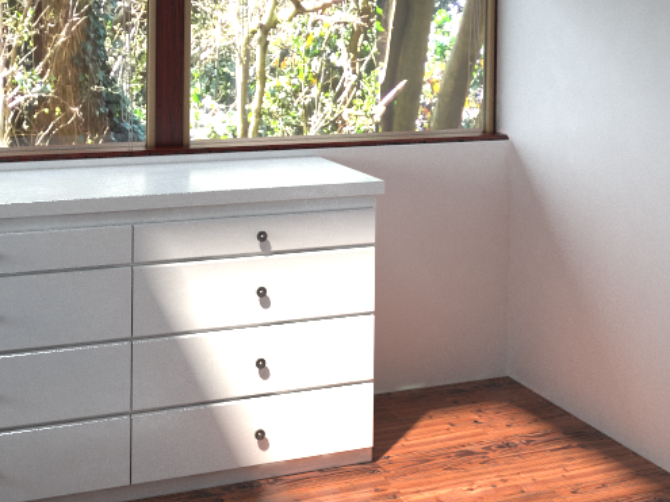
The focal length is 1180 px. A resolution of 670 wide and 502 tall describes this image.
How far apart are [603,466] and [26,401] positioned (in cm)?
175

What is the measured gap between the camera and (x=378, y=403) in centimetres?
439

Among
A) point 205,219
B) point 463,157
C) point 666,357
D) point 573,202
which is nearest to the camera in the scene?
point 205,219

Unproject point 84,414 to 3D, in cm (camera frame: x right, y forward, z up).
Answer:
(-69, 347, -44)

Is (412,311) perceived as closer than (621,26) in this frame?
No

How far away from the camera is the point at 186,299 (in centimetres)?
351

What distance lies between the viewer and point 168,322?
3.51m

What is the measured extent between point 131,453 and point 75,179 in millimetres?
817

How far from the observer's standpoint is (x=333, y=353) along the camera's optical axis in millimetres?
3726

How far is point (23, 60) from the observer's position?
3.89 m

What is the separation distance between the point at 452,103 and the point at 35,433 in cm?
196

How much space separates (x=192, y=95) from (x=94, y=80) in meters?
0.35

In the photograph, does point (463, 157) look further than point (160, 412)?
Yes

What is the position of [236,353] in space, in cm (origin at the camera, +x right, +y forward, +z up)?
(-29, 361, -29)

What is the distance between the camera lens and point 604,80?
3.89 m

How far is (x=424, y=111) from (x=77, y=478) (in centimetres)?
183

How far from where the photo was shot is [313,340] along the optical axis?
3691mm

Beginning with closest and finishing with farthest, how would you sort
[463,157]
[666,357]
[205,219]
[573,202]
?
[205,219], [666,357], [573,202], [463,157]

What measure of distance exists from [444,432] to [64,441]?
1296 mm

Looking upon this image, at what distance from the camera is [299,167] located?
394 centimetres

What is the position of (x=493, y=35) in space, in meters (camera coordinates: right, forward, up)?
(0.61, 4.49, 0.82)

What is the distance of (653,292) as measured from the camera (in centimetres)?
377

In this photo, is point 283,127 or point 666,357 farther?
point 283,127
